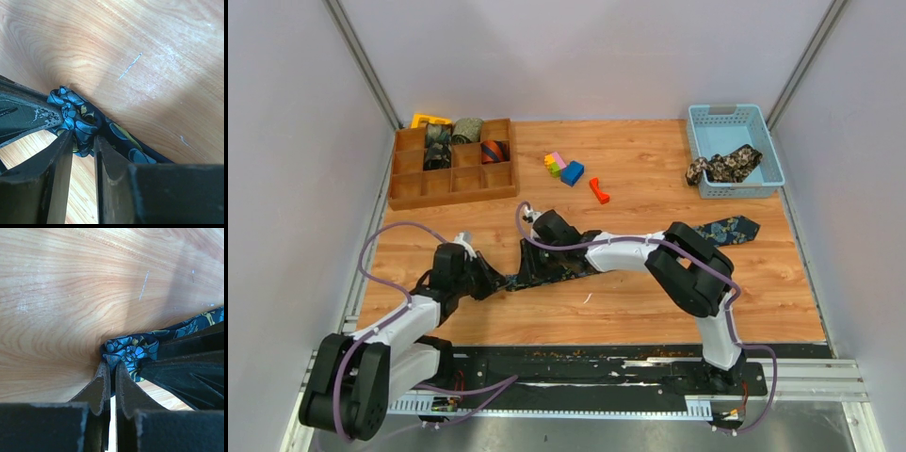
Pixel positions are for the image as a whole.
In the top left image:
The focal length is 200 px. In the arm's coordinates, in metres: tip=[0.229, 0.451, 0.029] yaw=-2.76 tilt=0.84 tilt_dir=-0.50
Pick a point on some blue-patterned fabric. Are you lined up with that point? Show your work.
Blue-patterned fabric: pixel (74, 115)
Where the gripper would land, going straight down: (82, 134)
Offset right in the image ≈ -0.005 m
Offset up in the image ≈ 0.015 m
Image right, in the arm's axes = (cos(yaw), sin(yaw)) = (cos(-2.76), sin(-2.76)) = (-0.928, -0.372)
Image up, in the arm's axes = (-sin(yaw), cos(yaw)) = (0.372, -0.928)
Move = offset right × image right + offset up × image up = -0.005 × (-0.928, -0.372) + 0.015 × (0.372, -0.928) = (0.010, -0.012) m
Goal = tip + move = (0.229, 0.451) + (0.010, -0.012) = (0.239, 0.439) m
Distance to move = √(0.010² + (-0.012)²) = 0.016 m
Lined up (within 0.02 m)? 0.016 < 0.02, so yes
